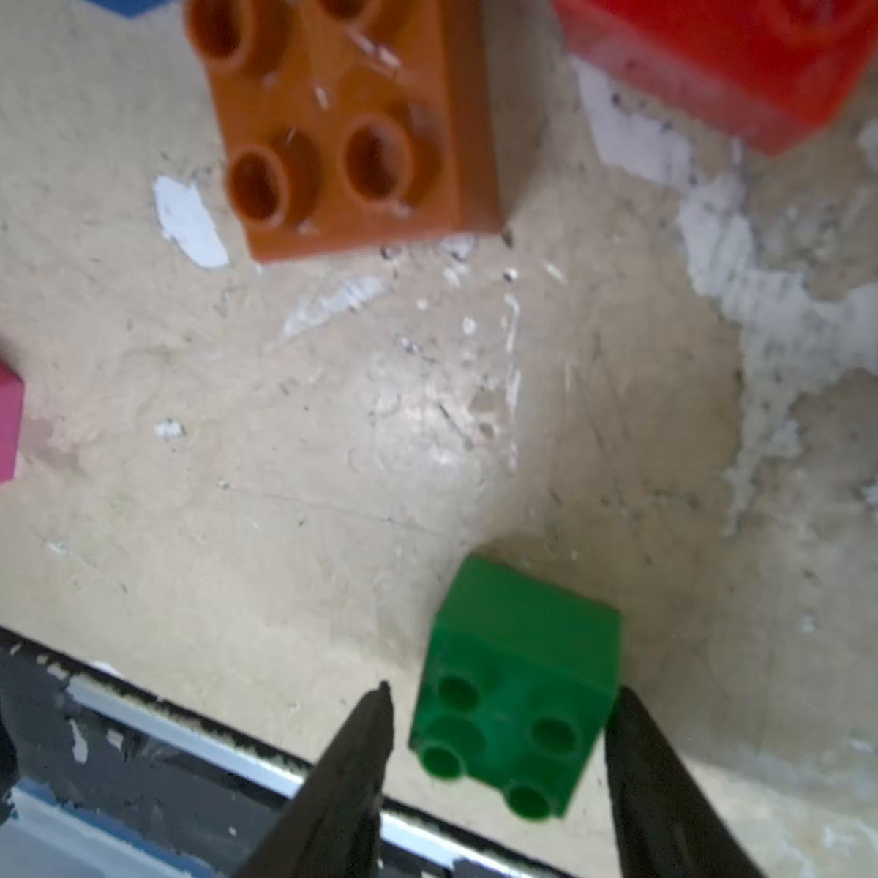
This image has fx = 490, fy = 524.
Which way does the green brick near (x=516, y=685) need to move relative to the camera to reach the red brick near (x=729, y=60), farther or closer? closer
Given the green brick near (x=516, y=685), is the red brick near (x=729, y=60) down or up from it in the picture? up
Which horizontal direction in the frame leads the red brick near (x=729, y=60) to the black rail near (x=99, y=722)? left
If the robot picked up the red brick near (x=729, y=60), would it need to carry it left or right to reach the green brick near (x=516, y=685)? left
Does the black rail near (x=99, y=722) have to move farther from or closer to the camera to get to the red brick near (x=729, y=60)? closer
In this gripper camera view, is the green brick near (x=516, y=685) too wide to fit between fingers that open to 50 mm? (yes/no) No.
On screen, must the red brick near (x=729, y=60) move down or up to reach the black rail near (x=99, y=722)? down
